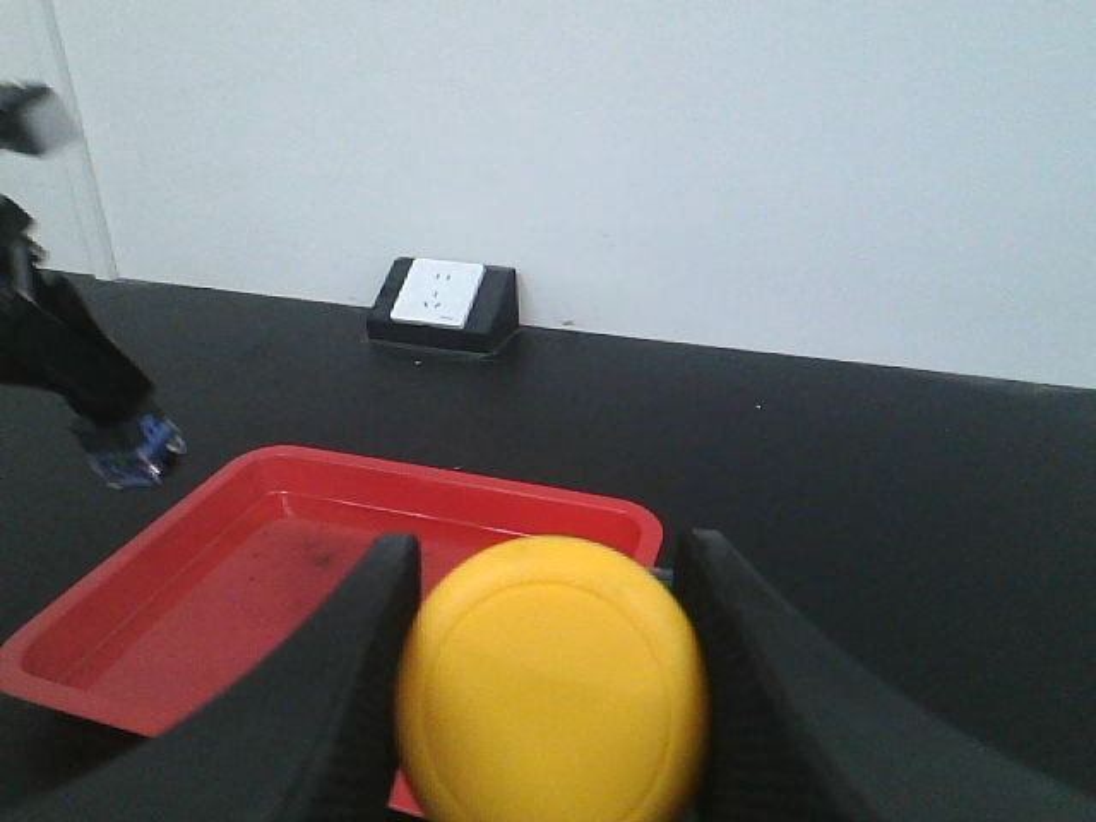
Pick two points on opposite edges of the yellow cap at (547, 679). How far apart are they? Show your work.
Actual size ≈ 3.7 cm
Opposite edges: (399, 679), (704, 679)
Size in the image = 704 - 399 = 305 px
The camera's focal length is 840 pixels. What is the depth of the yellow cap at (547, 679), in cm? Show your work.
Depth = focal length × actual size / size in the image = 840 × 3.7 / 305 = 10.2 cm
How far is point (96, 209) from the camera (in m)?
1.10
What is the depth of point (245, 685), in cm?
7.9
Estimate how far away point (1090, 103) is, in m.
0.71
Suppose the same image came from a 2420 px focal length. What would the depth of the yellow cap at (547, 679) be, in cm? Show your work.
Depth = focal length × actual size / size in the image = 2420 × 3.7 / 305 = 29.4 cm
